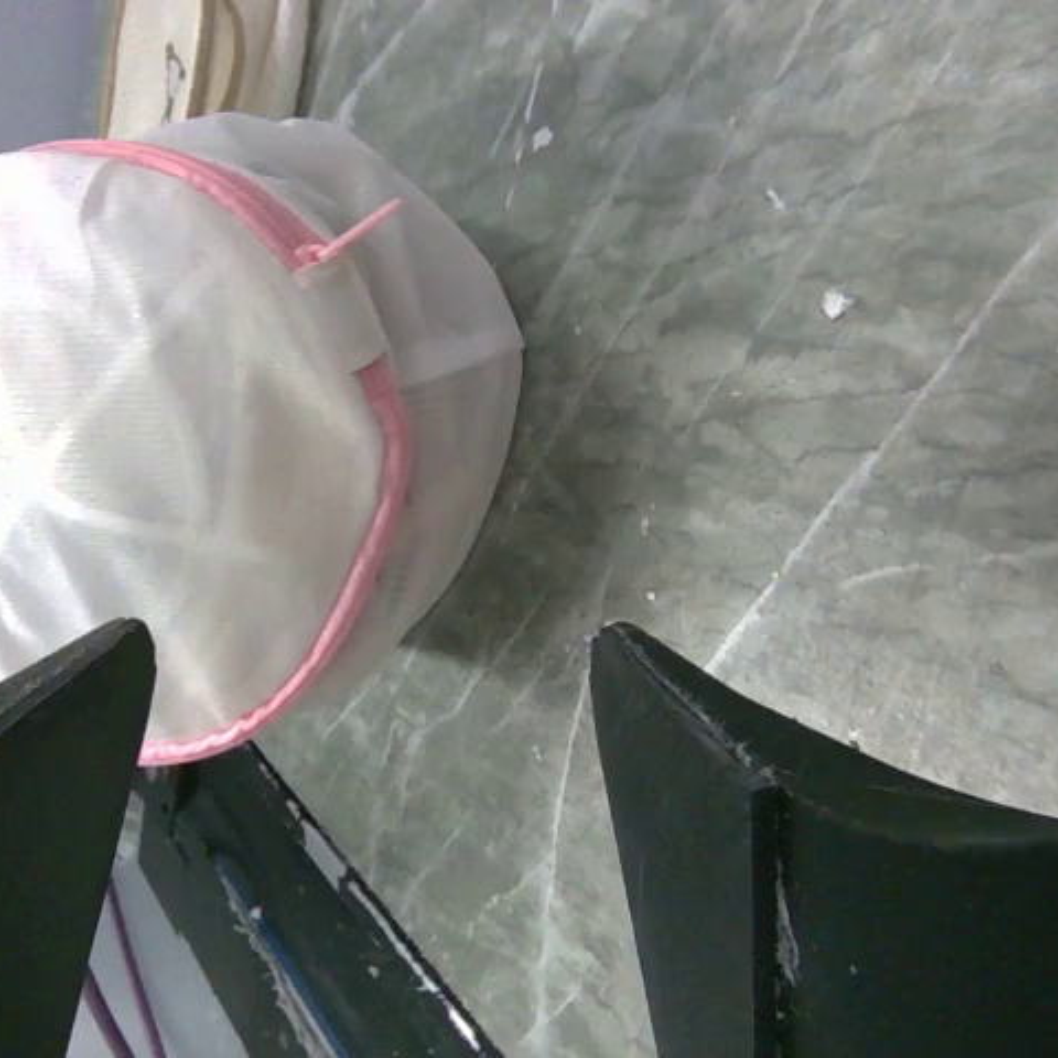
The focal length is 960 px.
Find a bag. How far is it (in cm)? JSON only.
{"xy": [186, 331], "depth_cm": 20.5}
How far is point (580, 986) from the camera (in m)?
0.253
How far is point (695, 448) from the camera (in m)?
0.227
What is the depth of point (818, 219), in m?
0.202
